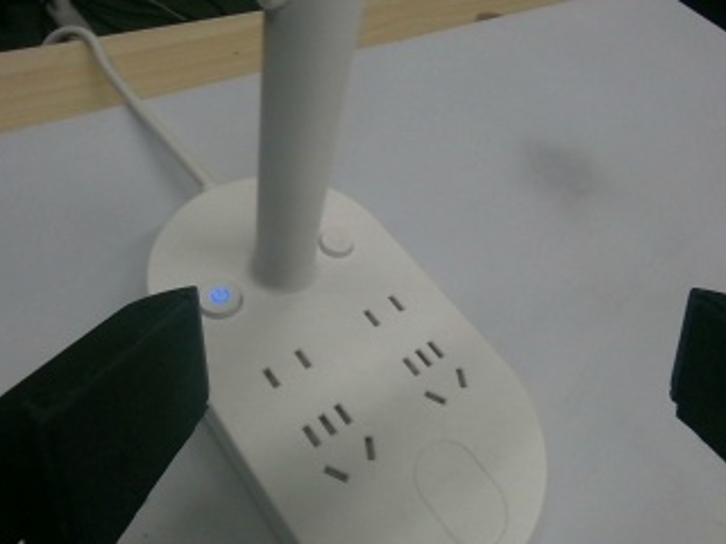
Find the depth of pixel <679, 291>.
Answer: 10.8 in
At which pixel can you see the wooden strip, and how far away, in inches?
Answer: <14, 91>, 11.5 in
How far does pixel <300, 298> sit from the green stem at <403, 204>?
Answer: Not in view
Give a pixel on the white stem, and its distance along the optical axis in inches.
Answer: <302, 137>, 5.2 in
